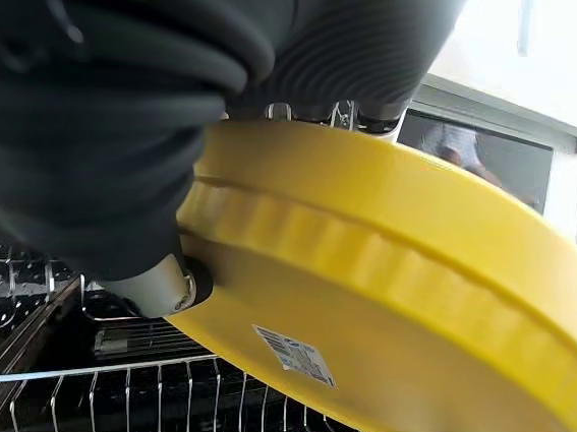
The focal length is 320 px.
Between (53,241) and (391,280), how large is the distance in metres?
0.070

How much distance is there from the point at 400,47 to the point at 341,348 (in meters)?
0.098

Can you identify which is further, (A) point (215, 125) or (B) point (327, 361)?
(B) point (327, 361)

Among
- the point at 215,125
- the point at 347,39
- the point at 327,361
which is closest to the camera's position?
the point at 347,39

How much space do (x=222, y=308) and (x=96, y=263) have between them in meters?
0.080

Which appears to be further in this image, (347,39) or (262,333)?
(262,333)

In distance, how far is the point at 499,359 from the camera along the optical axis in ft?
0.237

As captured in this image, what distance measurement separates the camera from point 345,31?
0.067 metres

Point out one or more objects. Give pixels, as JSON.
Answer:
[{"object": "round yellow plastic plate", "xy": [391, 311]}]

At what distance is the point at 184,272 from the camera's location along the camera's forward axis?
0.316 ft

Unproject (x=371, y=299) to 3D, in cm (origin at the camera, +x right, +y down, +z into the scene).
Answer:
(1.9, 1.9, 7.3)

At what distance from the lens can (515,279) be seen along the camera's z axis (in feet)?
0.240

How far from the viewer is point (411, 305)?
0.235 feet

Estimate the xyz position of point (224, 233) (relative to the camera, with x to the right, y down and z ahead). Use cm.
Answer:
(-1.7, 0.5, 8.4)

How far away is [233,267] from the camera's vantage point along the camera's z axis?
3.87 inches

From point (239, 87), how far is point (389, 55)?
3.6 centimetres

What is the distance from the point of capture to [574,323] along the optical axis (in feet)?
0.245

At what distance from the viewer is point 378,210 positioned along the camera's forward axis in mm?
75
